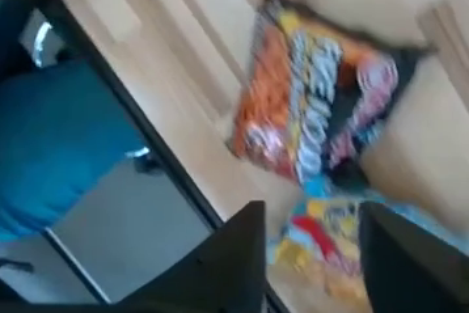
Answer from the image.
Check whether the packet at (329, 80) sits less than 28 centimetres away from the jaw tips.
yes
